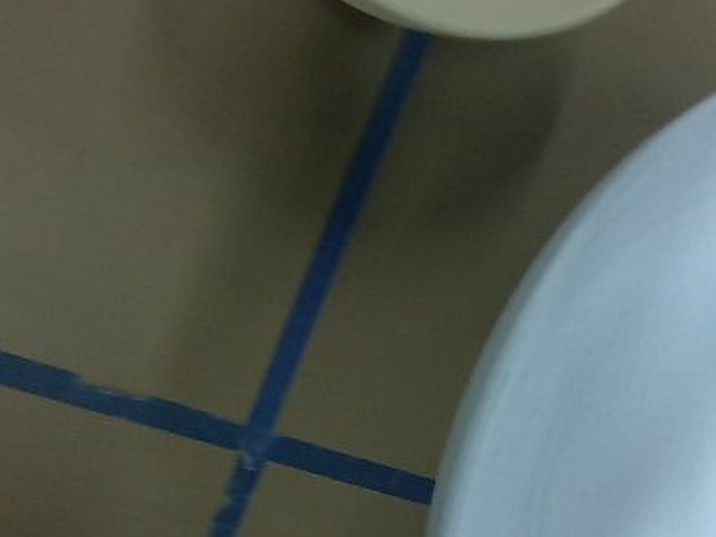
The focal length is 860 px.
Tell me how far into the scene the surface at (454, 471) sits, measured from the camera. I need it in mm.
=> It's 163 mm away.
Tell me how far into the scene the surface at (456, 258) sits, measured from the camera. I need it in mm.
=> It's 314 mm away.
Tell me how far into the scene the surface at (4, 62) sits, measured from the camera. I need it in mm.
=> It's 256 mm away.
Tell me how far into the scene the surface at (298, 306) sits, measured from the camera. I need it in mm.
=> It's 294 mm away.
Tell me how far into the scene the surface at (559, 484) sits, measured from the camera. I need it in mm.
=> It's 191 mm away.
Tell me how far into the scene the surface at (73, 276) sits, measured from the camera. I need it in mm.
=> It's 268 mm away.
